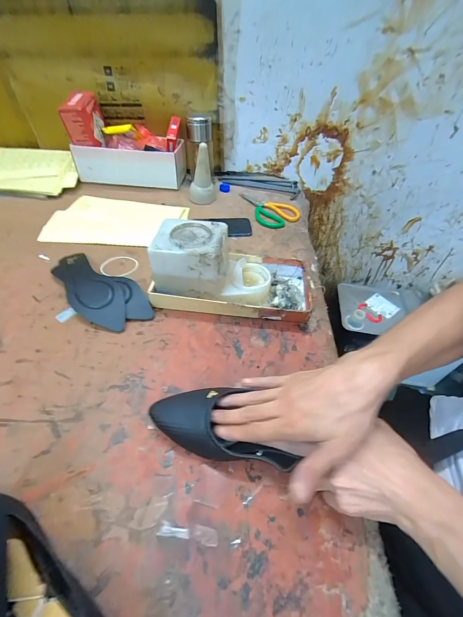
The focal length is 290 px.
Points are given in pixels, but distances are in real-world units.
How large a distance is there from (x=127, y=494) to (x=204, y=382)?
15.9cm

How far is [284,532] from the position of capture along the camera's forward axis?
301 mm

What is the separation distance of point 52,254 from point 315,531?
666 millimetres

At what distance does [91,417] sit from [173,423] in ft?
0.393

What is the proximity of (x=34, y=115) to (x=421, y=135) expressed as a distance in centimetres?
108.6

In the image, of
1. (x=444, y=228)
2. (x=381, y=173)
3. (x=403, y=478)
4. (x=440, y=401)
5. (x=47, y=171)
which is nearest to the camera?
(x=403, y=478)

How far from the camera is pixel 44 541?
0.291 metres

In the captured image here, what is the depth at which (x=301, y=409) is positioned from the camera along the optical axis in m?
0.303

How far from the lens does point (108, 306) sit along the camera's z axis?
1.609 feet

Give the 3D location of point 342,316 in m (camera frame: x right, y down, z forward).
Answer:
(0.396, 0.030, 1.028)

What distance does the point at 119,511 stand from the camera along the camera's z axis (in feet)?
1.018

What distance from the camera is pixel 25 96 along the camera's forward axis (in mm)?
766

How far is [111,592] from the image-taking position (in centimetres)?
26.7

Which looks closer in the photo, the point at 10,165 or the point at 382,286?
the point at 10,165

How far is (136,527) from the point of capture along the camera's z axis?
302mm

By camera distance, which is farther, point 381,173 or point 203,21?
point 381,173

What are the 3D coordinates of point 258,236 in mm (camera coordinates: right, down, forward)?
(63, -171, 685)

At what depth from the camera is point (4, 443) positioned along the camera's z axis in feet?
1.170

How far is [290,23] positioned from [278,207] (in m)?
0.403

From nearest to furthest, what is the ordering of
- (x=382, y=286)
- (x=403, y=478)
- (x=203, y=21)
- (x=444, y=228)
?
(x=403, y=478)
(x=203, y=21)
(x=444, y=228)
(x=382, y=286)

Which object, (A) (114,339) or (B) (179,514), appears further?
(A) (114,339)

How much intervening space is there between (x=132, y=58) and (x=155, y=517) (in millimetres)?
930

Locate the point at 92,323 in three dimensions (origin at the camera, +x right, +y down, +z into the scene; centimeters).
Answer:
(-23.3, 2.5, 48.2)
